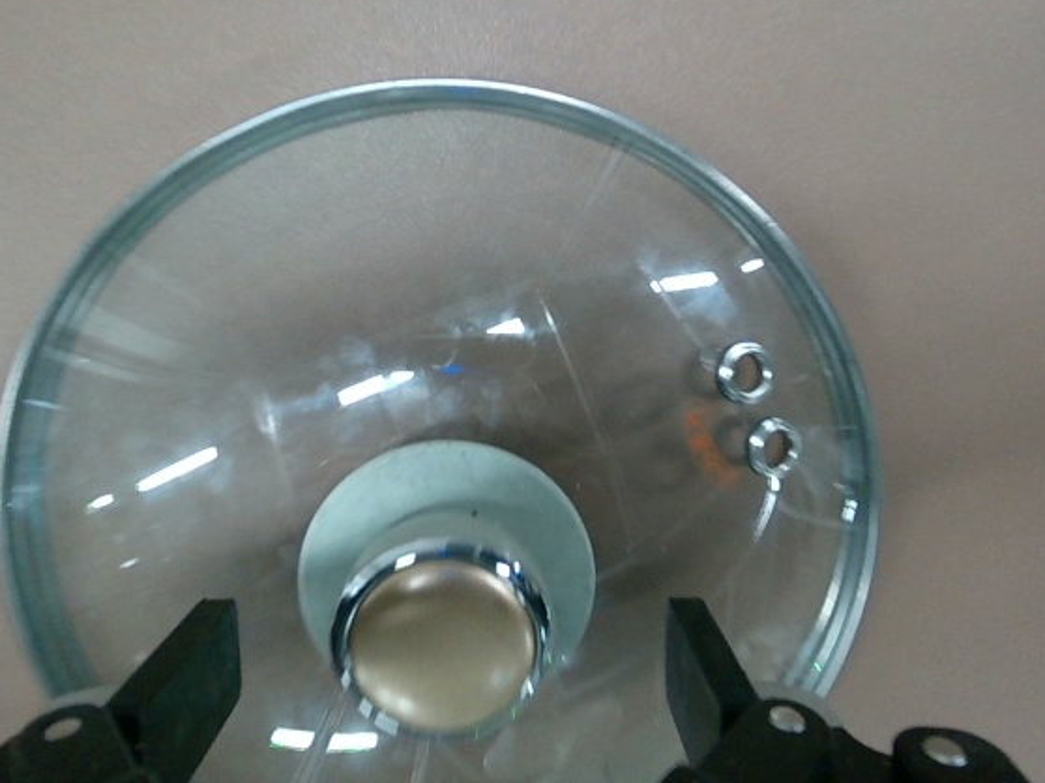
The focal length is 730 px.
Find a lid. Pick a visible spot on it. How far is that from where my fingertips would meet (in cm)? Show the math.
Where the fingertips would meet: at (454, 616), depth ≈ 16.4 cm
Lid: at (476, 300), depth ≈ 19.6 cm
Forward = object depth - fingertip depth = 19.6 - 16.4 = 3.2 cm
Right of the fingertips ≈ 0.4 cm
Down from the fingertips ≈ -7.3 cm
Total distance = √(forward² + right² + down²) = √(3.2² + 0.4² + (-7.3)²) = 8.0 cm
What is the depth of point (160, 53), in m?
0.184
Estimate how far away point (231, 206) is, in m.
0.190
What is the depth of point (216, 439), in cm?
19.9
